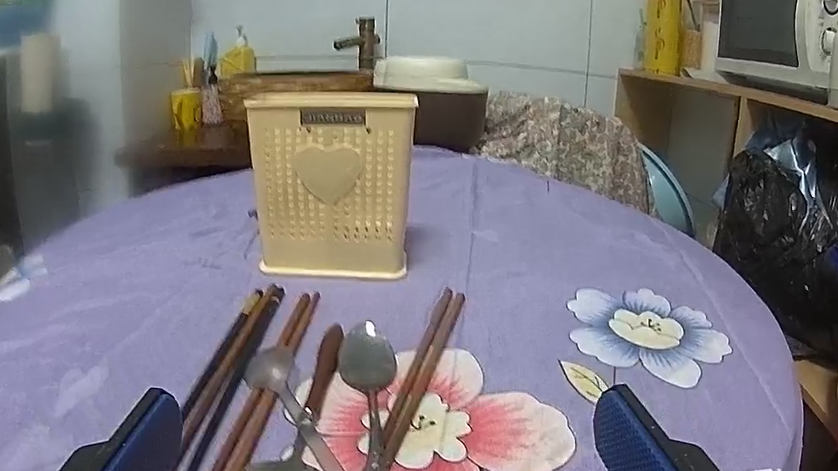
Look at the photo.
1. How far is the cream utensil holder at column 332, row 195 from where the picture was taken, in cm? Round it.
The range from the camera to the cream utensil holder at column 332, row 195 is 42 centimeters.
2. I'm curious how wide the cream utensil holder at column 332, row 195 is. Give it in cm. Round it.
From the image, the width of the cream utensil holder at column 332, row 195 is estimated at 13 centimeters.
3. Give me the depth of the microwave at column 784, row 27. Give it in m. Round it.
The distance from the camera to the microwave at column 784, row 27 is 0.69 meters.
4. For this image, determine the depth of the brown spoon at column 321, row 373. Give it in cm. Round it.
Relative to the camera, the brown spoon at column 321, row 373 sits at a depth of 31 centimeters.
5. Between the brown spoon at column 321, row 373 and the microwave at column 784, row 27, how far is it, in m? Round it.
The estimated distance from the brown spoon at column 321, row 373 to the microwave at column 784, row 27 is 1.02 meters.
